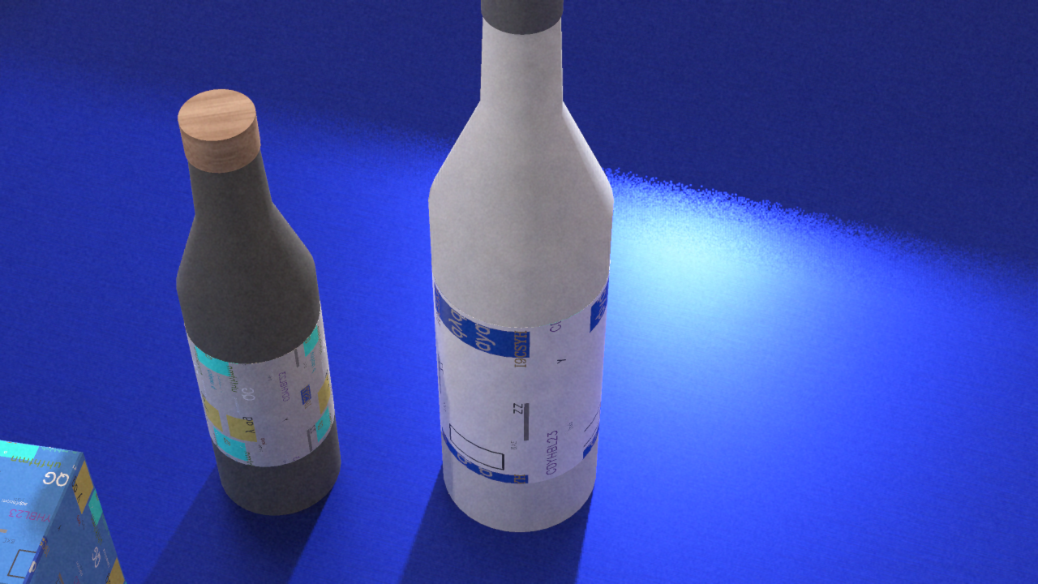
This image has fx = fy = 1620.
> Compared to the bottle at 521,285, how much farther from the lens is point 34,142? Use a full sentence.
Relative to the camera, point 34,142 is deeper than the bottle at 521,285 by 31.3 cm.
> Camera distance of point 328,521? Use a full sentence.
The estimated depth of point 328,521 from the camera is 78.0 cm.
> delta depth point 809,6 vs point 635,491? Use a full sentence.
Point 809,6 sits deeper in the scene than point 635,491, by 25.4 cm.
